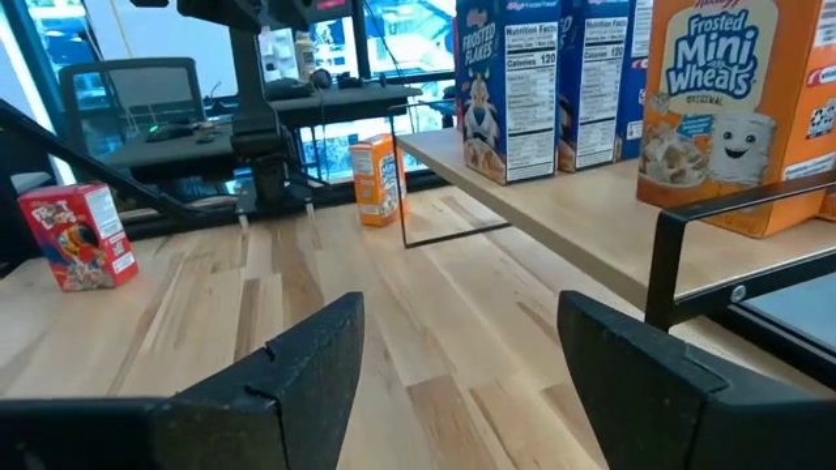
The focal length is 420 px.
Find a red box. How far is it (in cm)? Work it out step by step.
Position in the image: (71, 213)
Edge pixels: (60, 187), (99, 288)
Apparent span = sqrt((99 - 60)^2 + (288 - 187)^2) = 108 px
Actual span ≈ 12.7 cm
Distance from the camera = focal length * actual span / apparent span = 420 * 12.7 / 108 = 49.4 cm
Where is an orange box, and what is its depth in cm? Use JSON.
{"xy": [741, 73], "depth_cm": 18.1}
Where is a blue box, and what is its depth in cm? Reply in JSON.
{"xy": [506, 30], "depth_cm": 25.3}
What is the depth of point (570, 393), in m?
0.309
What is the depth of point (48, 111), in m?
2.956
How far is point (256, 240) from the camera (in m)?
0.626
